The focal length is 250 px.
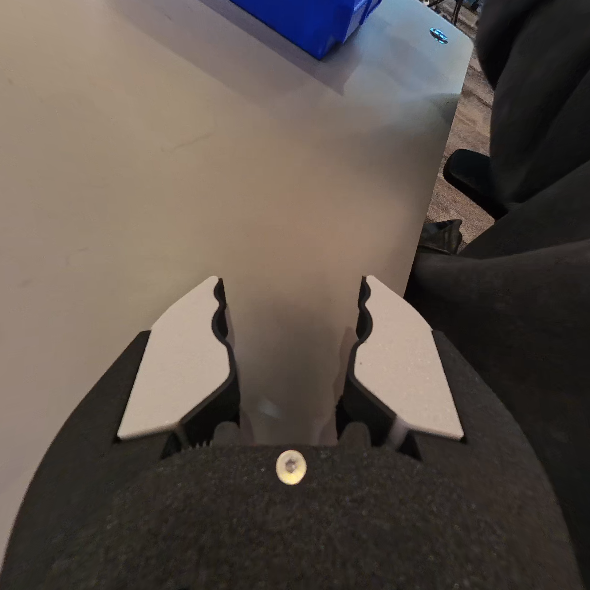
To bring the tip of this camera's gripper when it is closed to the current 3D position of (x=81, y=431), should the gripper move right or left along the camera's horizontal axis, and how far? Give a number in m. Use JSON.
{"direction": "left", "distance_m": 0.049}

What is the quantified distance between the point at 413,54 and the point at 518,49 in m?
0.176

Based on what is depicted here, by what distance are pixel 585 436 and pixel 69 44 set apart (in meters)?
0.410

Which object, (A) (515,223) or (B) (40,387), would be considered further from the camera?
(A) (515,223)

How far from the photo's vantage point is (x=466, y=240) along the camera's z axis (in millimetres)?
1373

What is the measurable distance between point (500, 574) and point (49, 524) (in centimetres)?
7.6

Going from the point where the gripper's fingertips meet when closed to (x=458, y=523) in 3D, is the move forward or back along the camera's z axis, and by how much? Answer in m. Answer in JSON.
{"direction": "back", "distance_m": 0.101}

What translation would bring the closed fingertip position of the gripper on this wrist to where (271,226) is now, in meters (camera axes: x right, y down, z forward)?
(-0.016, -0.042, 0.044)

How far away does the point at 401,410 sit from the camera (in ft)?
0.207

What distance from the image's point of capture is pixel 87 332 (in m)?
0.131

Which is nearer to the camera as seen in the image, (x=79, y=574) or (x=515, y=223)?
(x=79, y=574)

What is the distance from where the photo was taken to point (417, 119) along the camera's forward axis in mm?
297

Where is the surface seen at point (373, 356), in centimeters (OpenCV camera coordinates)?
(2.5, 1.9, 7.8)

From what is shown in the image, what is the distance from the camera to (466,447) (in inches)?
2.19

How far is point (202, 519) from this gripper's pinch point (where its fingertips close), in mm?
113

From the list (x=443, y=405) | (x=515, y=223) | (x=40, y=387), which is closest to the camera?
(x=443, y=405)

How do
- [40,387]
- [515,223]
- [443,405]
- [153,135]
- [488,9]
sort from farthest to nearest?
1. [488,9]
2. [515,223]
3. [153,135]
4. [40,387]
5. [443,405]

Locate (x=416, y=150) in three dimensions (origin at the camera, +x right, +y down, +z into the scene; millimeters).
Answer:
(135, -161, 275)

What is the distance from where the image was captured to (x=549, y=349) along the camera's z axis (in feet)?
0.441

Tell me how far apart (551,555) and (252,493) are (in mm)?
52

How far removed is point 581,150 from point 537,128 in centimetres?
4.3

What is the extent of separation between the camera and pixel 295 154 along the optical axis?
0.219 m

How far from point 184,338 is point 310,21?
0.340 meters

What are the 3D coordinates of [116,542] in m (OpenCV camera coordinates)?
(-0.029, 0.040, 0.040)

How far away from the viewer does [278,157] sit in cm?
21.2

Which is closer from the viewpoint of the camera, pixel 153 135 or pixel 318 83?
pixel 153 135

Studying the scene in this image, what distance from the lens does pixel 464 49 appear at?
41.1 centimetres
